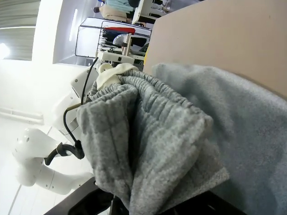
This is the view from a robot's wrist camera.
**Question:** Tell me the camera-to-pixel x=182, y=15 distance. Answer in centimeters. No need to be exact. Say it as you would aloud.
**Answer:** Thirty-five centimetres

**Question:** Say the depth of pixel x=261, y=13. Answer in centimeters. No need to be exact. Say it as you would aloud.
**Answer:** Twelve centimetres

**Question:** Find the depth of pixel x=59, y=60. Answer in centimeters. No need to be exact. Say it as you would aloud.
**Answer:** Three hundred ninety-five centimetres

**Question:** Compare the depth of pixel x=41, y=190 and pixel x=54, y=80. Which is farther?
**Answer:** Pixel x=54, y=80

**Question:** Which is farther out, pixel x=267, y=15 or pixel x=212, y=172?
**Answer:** Pixel x=267, y=15

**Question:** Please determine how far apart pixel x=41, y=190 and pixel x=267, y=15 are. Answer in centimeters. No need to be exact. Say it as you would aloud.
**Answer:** Three hundred seventy centimetres

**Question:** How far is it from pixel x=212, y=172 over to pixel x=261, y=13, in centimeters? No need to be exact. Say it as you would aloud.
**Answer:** Seventeen centimetres

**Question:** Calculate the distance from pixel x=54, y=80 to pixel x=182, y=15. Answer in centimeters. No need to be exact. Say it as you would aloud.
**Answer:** Four hundred sixteen centimetres

